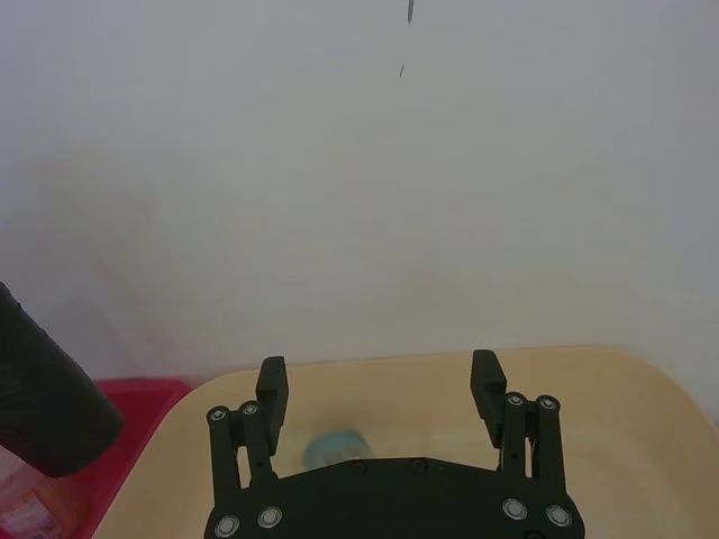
What's the camera depth reading for pixel (366,409), in centimeters? 35.8 cm
how far away is pixel (309,213) from the camera in this shot
In centimeters, please. 29.5 cm
Which one's nearer, pixel (666,241) or pixel (116,276)? Pixel (666,241)
How much greater is the camera distance to pixel (567,98) than to pixel (471,523), in centimeters? 15.0 cm
What is the distance between the camera and pixel (488,116), in centimeters? 25.3 cm
